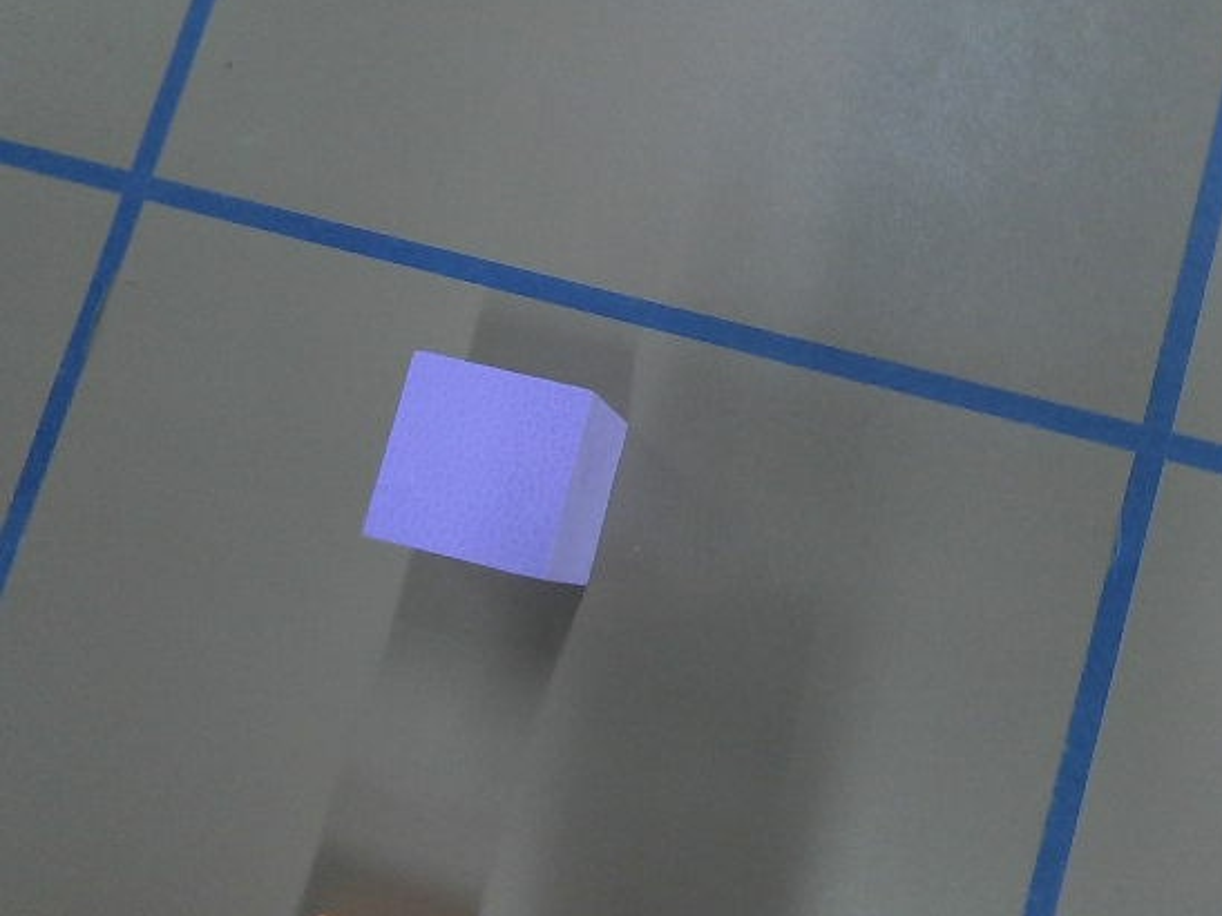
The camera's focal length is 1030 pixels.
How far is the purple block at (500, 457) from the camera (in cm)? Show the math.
True span: about 6.1 cm
Edges: (474, 562), (521, 374)
Apparent span = sqrt((521 - 474)^2 + (562 - 374)^2) = 194 px
Distance from the camera = focal length * true span / apparent span = 1030 * 6.1 / 194 = 32.4 cm
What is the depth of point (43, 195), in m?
0.417
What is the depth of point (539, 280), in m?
0.393
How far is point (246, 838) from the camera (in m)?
0.374
